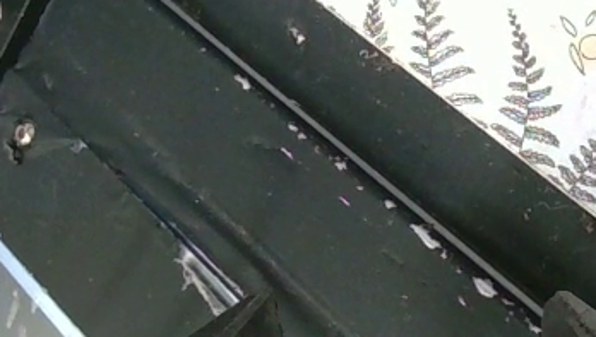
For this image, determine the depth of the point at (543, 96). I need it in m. Approximately 0.213 m.
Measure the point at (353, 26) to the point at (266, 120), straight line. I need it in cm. Approximately 4.5 cm.
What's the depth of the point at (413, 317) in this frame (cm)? Approximately 22.8 cm.
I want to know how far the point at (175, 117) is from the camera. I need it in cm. Approximately 28.7 cm.
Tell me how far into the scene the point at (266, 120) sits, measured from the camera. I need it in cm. Approximately 26.6 cm.
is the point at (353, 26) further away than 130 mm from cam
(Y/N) Y.
